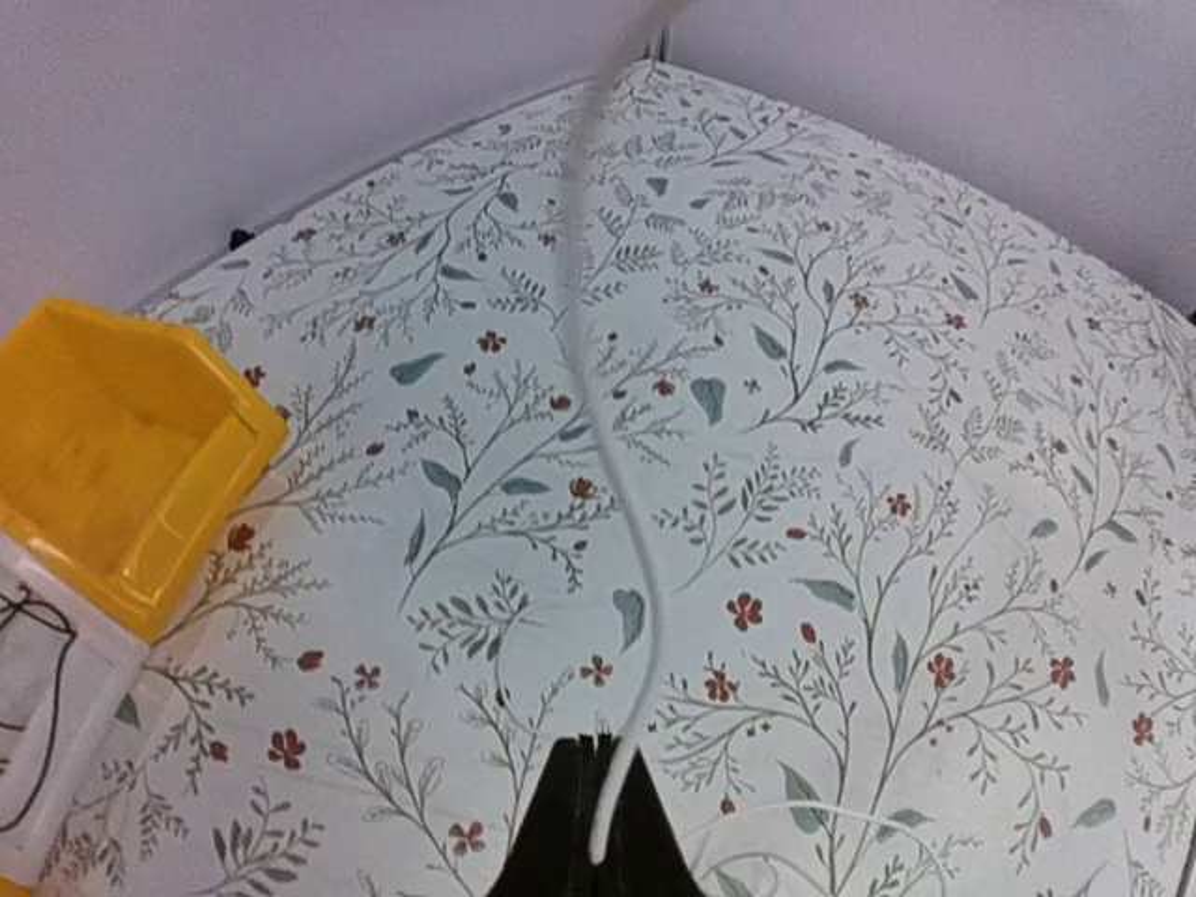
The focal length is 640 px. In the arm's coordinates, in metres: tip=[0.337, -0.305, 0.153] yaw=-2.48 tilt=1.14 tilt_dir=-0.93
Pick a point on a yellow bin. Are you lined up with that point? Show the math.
Yellow bin: pixel (135, 443)
Going straight down, the gripper lands at: (580, 830)
Offset right in the image ≈ -0.253 m
Offset up in the image ≈ 0.167 m
Image right, in the arm's axes = (cos(yaw), sin(yaw)) = (cos(-2.48), sin(-2.48)) = (-0.789, -0.614)
Image up, in the arm's axes = (-sin(yaw), cos(yaw)) = (0.614, -0.789)
Move = offset right × image right + offset up × image up = -0.253 × (-0.789, -0.614) + 0.167 × (0.614, -0.789) = (0.302, 0.024) m
Goal = tip + move = (0.337, -0.305) + (0.302, 0.024) = (0.639, -0.281) m
Distance to move = √(0.302² + 0.024²) = 0.303 m
Lined up (within 0.02 m)? 0.303 ≥ 0.02, so no
